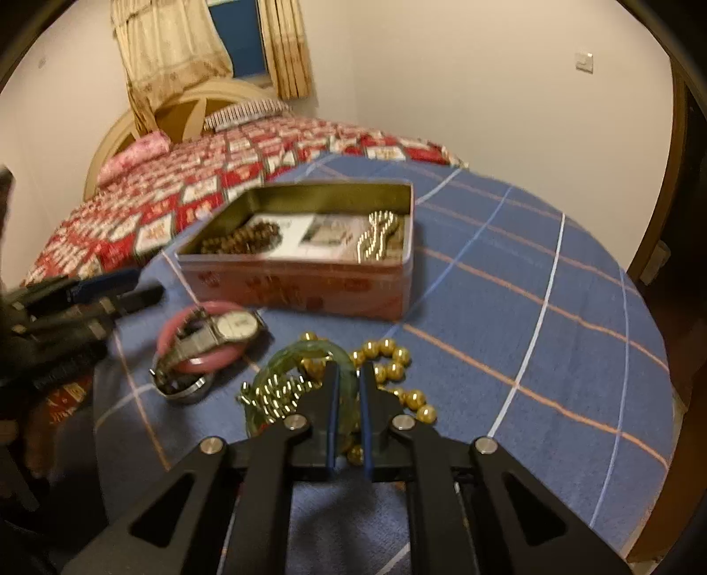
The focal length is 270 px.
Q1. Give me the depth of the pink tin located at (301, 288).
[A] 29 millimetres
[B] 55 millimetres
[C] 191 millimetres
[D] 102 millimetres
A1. [C] 191 millimetres

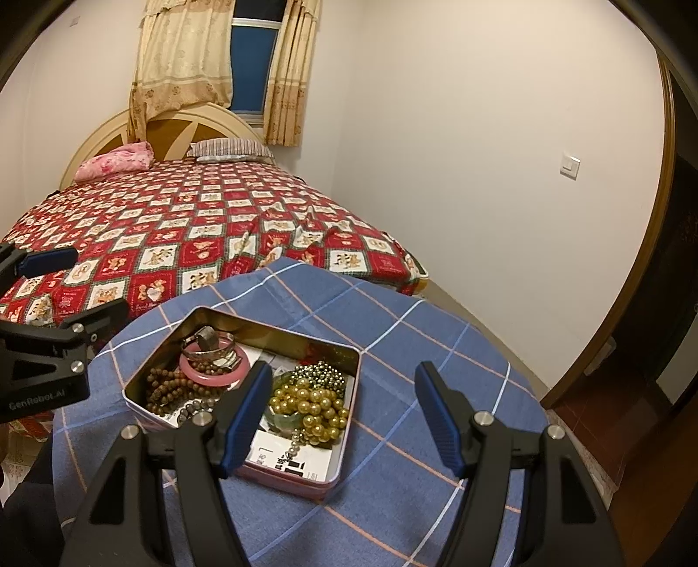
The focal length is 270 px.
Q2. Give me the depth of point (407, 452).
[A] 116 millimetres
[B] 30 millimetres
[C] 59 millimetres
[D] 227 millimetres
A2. [D] 227 millimetres

